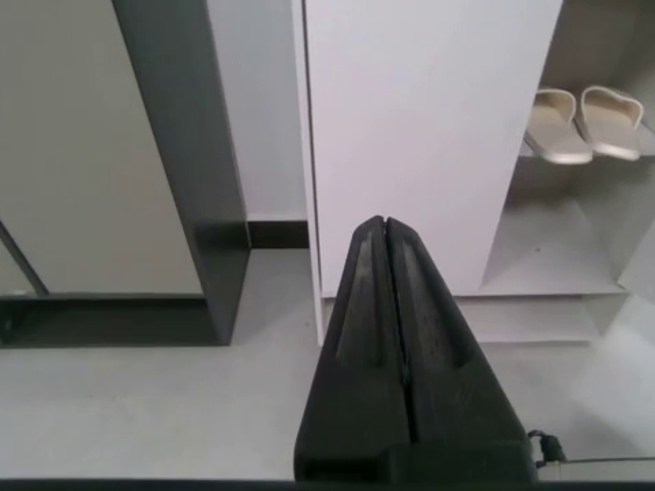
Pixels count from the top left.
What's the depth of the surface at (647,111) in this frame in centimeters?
62.1
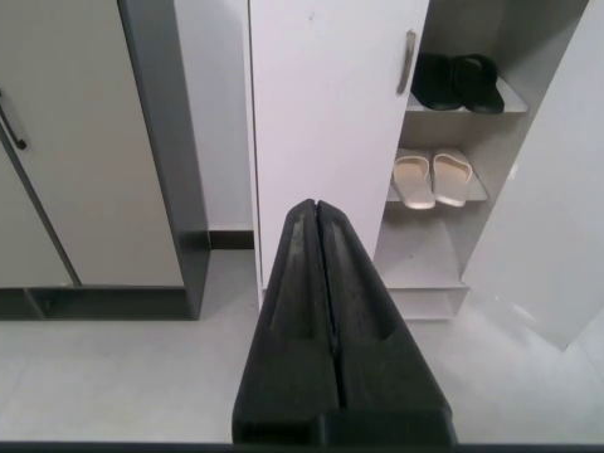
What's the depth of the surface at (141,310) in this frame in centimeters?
102.3
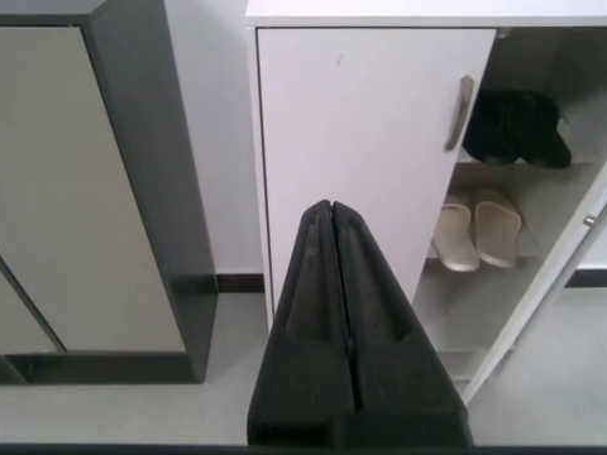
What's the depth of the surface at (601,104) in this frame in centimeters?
59.0
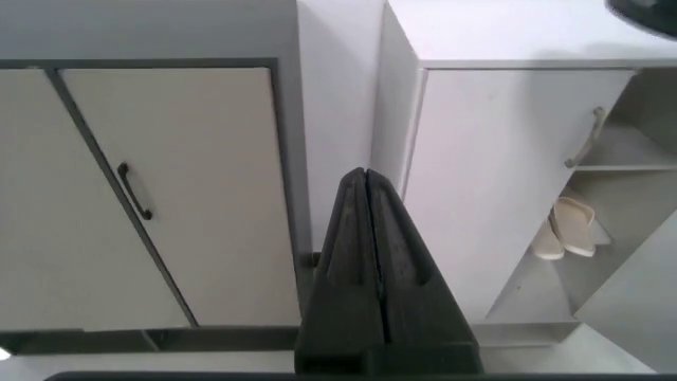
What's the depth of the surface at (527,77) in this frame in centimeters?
39.7
